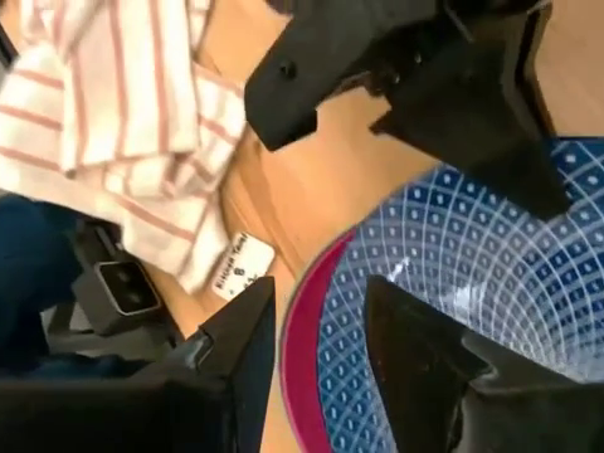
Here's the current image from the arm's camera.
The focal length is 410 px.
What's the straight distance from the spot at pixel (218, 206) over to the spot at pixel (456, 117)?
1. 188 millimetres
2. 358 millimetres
1
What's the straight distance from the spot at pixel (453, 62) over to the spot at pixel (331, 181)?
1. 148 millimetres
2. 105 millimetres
1
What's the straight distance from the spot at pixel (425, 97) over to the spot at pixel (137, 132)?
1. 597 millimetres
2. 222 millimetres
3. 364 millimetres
2
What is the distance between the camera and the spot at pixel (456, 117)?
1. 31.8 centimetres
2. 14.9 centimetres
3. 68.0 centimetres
2
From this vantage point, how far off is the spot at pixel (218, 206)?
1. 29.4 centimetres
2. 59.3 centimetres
1
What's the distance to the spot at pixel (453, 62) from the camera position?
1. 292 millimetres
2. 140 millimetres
2
